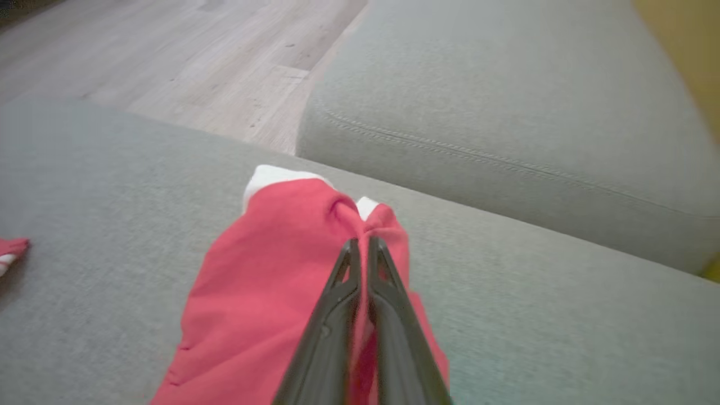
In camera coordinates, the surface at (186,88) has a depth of 93 centimetres.
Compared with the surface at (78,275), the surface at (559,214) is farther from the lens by 14 centimetres.
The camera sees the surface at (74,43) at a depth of 111 centimetres.
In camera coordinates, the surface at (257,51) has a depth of 106 centimetres.
